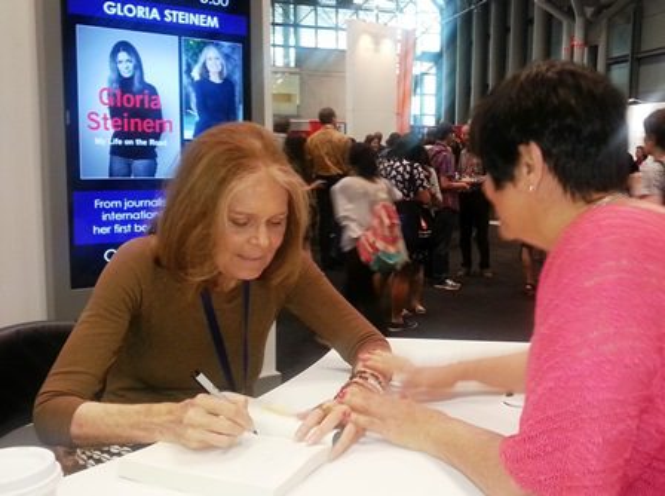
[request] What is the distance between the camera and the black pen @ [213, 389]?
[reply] 6.1ft.
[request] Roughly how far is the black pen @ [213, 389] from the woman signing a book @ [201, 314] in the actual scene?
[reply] 0.6ft.
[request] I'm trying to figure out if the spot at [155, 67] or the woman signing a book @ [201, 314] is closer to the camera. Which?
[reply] The woman signing a book @ [201, 314].
